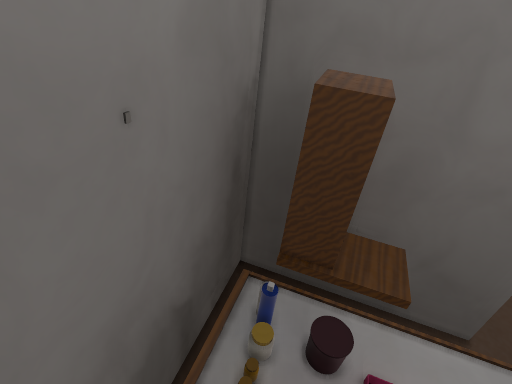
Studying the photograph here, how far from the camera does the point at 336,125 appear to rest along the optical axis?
1158 millimetres

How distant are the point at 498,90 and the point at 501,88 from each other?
0.013 meters

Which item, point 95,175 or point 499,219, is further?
point 499,219

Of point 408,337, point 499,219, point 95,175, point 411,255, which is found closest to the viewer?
point 95,175

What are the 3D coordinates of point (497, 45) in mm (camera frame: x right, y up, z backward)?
(1066, 647, -1270)

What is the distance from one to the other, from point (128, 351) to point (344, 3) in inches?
71.05

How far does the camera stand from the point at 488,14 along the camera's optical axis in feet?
4.037

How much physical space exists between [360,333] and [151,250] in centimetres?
100.8

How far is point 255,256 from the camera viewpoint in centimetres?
247.7

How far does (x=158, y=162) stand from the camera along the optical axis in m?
0.968

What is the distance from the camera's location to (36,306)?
26.18 inches

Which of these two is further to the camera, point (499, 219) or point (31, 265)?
point (499, 219)

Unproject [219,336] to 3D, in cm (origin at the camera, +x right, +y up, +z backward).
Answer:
(-15.9, -62.8, -125.0)

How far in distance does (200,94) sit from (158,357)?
1.264 m

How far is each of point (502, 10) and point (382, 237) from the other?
1.319 metres

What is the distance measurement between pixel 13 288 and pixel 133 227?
363 millimetres

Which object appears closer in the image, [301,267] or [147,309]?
[147,309]

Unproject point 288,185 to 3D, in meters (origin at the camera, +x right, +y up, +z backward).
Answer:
(0.226, 0.045, -2.003)

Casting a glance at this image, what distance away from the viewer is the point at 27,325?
0.656m

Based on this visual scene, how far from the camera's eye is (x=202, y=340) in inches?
76.63

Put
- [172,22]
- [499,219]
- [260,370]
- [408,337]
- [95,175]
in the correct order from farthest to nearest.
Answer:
[499,219], [408,337], [260,370], [172,22], [95,175]

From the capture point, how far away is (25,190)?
567mm

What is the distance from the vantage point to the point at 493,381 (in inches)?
47.65
